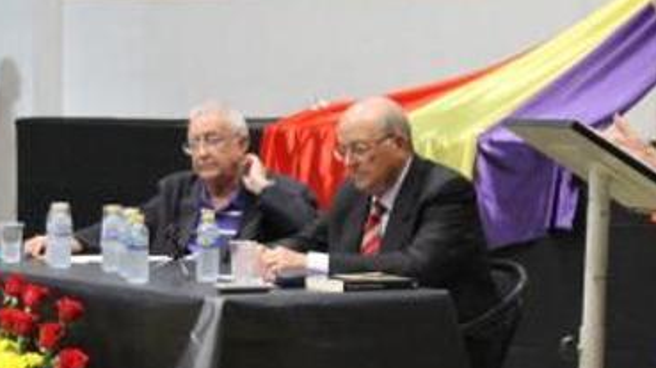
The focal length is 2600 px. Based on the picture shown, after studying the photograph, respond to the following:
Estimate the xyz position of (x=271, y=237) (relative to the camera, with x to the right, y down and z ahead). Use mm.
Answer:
(-147, 138, 6717)

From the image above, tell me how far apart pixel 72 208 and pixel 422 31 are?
5.44 ft

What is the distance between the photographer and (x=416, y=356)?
5.79 meters

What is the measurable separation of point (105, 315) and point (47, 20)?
5856 mm

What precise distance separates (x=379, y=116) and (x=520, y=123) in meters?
2.05

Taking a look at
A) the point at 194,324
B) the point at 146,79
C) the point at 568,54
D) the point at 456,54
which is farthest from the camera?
the point at 146,79

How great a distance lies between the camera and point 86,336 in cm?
603

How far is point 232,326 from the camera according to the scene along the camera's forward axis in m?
5.56

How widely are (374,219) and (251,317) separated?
869mm

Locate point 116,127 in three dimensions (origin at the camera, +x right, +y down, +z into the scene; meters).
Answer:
(-0.83, -0.22, 10.16)

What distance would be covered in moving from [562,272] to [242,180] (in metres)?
1.26

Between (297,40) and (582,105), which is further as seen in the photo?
(297,40)

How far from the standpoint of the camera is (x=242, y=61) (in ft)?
35.0

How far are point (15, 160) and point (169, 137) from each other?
6.71 ft

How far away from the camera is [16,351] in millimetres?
5827

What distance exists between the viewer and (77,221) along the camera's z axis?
1037cm

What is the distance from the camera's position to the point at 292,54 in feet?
34.1

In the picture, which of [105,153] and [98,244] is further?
[105,153]

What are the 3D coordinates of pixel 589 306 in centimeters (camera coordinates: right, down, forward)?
(43, 20, 428)

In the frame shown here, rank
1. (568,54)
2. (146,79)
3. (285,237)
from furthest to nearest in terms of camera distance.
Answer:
(146,79) > (568,54) > (285,237)

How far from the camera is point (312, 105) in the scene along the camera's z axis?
10.2 meters

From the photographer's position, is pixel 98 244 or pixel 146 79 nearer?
pixel 98 244

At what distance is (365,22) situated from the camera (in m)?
10.0
